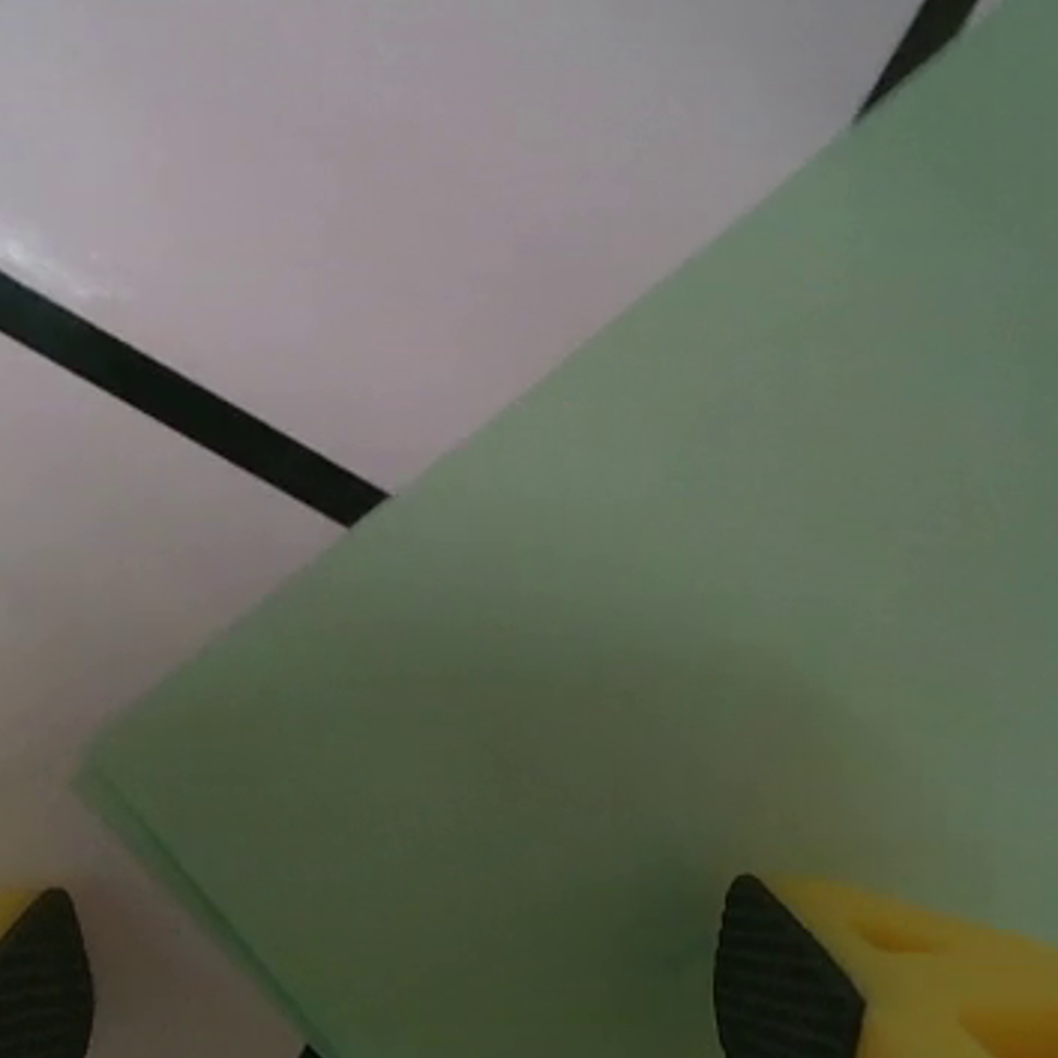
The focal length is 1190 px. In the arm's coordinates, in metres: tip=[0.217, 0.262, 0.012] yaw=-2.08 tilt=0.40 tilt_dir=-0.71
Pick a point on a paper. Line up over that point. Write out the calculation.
Paper: at (852, 531)
Spot straight below the gripper: (393, 929)
Error right in the image: about 0.038 m
Error up in the image: about 0.032 m
Image right, in the arm's axes = (cos(yaw), sin(yaw)) = (cos(-2.08), sin(-2.08)) = (-0.487, -0.873)
Image up, in the arm's axes = (-sin(yaw), cos(yaw)) = (0.873, -0.487)
Move = error right * image right + error up * image up = 0.038 * (-0.487, -0.873) + 0.032 * (0.873, -0.487) = (0.009, -0.049) m
Goal = tip + move = (0.217, 0.262) + (0.009, -0.049) = (0.226, 0.213) m
Length of the move = sqrt(0.009^2 + (-0.049)^2) = 0.050 m
Lined up already (within 0.02 m)? 0.050 >= 0.02, so no
